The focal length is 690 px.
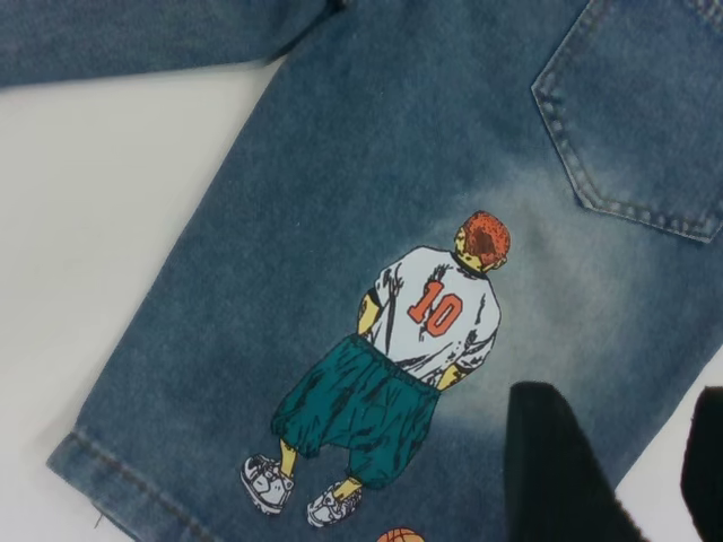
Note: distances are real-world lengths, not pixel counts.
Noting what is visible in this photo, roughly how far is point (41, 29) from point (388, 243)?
183mm

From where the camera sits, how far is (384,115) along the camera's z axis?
329mm

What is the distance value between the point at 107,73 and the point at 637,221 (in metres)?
0.260

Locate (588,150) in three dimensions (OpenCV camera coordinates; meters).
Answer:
(0.108, -0.063, 0.342)

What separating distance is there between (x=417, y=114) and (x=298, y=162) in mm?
62

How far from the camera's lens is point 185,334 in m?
0.305

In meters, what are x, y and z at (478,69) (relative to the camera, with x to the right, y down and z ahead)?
(0.054, -0.102, 0.339)

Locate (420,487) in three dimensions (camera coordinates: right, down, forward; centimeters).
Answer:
(2.4, 9.3, 31.0)

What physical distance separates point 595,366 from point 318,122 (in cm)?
17.4

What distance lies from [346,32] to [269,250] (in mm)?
111

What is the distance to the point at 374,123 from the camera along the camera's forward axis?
32.8 centimetres

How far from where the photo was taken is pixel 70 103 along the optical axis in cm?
31.4

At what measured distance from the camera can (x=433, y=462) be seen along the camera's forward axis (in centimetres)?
31.1

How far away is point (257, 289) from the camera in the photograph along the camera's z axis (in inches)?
12.23

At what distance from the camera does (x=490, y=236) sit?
33.0cm

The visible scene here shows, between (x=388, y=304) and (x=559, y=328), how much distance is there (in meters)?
0.084

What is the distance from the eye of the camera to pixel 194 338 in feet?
1.002

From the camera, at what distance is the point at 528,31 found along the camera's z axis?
0.345 meters
